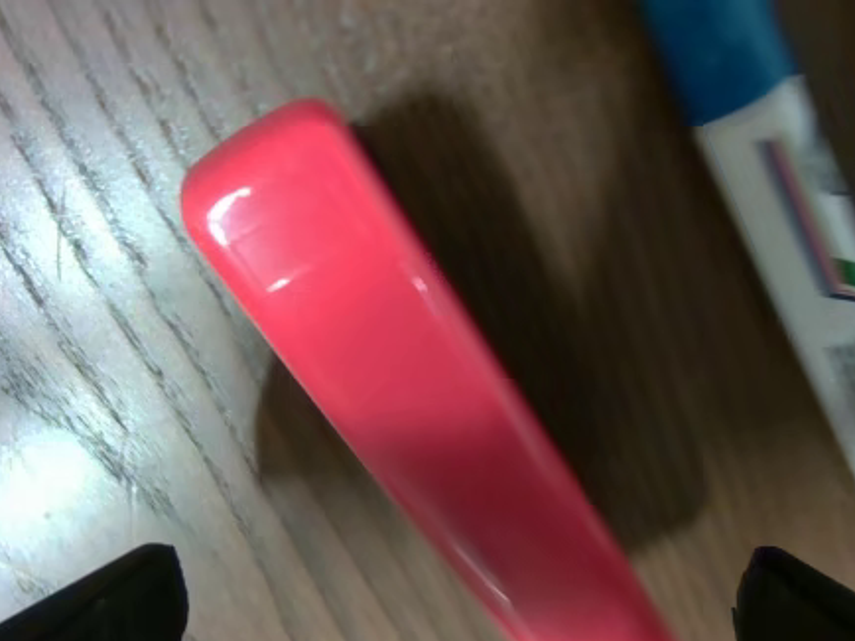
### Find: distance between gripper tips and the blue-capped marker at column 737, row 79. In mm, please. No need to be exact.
85 mm.

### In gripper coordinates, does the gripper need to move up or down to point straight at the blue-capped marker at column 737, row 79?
Up.

